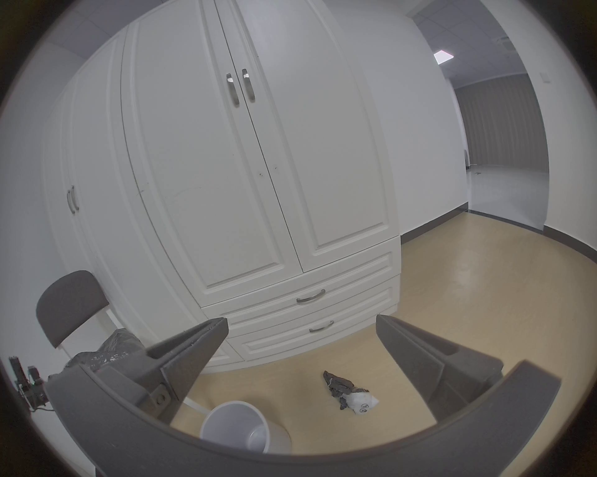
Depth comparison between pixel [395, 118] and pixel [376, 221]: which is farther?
The farther one is pixel [395, 118].
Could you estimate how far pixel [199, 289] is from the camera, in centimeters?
About 48.5 cm from the camera.
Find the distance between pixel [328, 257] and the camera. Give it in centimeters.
Roughly 53.2 cm from the viewpoint.
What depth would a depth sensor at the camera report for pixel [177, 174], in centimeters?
Approximately 37.0 cm.
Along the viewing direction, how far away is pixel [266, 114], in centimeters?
The camera is 36.8 cm from pixel [266, 114].
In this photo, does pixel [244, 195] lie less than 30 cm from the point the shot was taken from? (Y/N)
N
